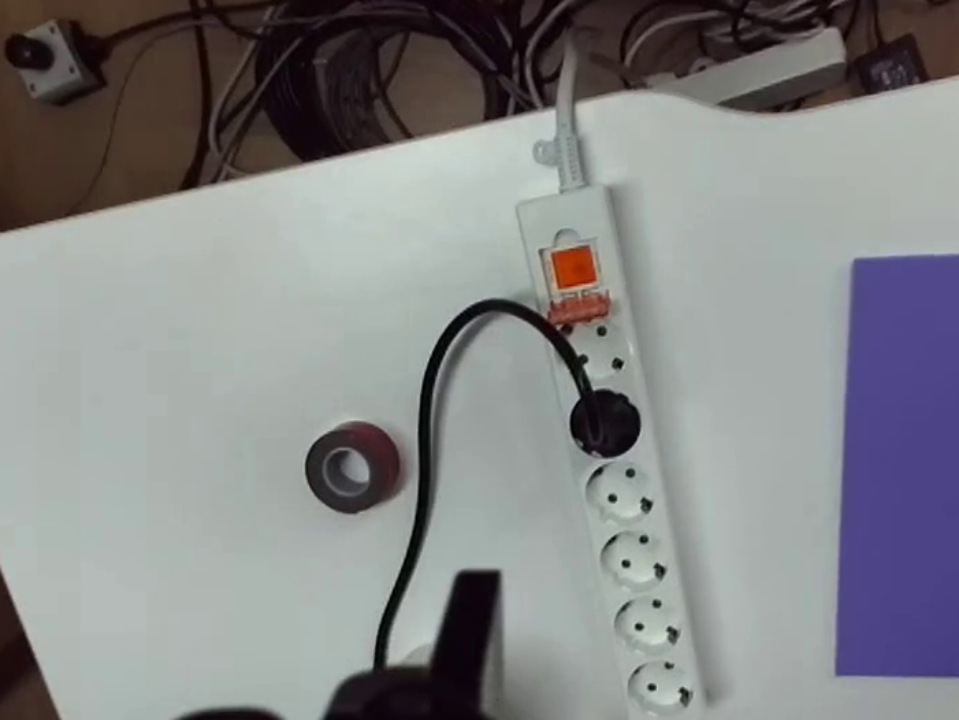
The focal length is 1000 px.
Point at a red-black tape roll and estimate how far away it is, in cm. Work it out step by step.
Location: (361, 440)
Edge pixels: (309, 487), (395, 447)
Span in pixels = sqrt((395 - 309)^2 + (487 - 447)^2) = 95 px
True span ≈ 5.6 cm
Distance from the camera = focal length * true span / span in pixels = 1000 * 5.6 / 95 = 58.9 cm
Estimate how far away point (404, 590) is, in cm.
64.0
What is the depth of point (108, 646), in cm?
67.5
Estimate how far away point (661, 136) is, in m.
0.546
